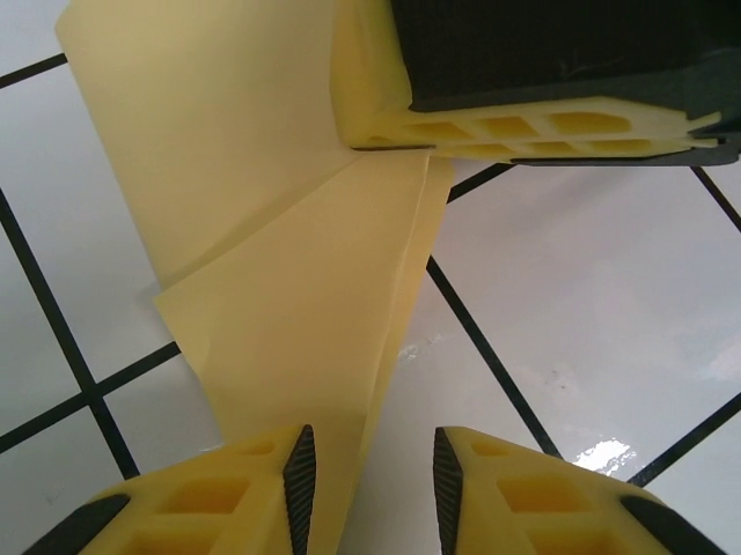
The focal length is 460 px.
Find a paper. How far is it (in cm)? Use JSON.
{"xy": [290, 239], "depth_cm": 13.7}
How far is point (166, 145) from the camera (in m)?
0.141
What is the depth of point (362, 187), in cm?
14.2
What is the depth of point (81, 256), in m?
0.131
